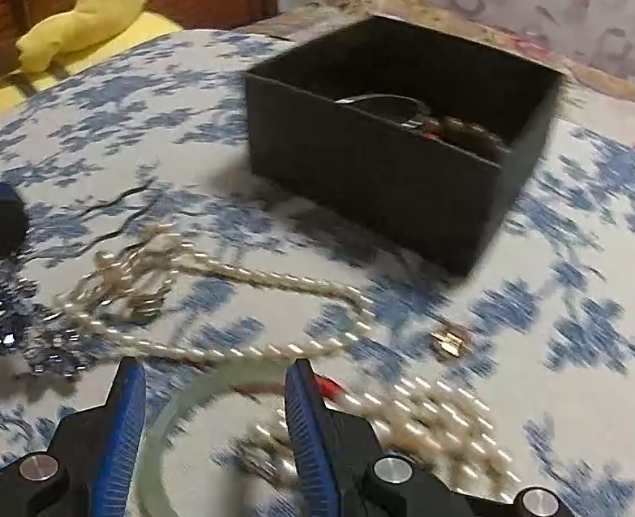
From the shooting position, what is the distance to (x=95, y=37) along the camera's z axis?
0.584 metres

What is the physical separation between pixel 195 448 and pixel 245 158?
0.548 ft

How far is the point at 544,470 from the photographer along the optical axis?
147 mm

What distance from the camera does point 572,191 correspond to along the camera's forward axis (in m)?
0.260

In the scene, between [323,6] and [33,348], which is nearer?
[33,348]

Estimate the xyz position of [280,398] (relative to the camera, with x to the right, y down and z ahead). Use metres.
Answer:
(-0.012, 0.047, 0.166)

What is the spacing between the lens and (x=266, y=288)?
0.202 m

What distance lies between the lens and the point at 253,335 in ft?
0.604

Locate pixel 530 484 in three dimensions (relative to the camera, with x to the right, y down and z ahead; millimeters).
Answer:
(74, 73, 143)

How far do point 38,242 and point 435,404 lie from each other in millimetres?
193

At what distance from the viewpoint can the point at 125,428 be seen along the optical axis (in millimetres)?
91

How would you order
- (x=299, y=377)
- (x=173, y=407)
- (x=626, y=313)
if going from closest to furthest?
1. (x=299, y=377)
2. (x=173, y=407)
3. (x=626, y=313)

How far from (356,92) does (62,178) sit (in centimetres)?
18.9

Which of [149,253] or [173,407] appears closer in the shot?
[173,407]

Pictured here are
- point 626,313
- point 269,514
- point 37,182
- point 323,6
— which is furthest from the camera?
point 323,6

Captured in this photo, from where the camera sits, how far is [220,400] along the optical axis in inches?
6.43

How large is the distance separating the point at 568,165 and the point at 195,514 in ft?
0.898

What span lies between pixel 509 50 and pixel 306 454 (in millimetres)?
1357

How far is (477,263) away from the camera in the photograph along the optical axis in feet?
0.671

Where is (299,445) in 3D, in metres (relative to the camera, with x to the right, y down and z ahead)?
(-0.003, 0.039, 0.099)

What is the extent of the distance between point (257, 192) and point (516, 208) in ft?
0.440

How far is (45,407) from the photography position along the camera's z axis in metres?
0.154
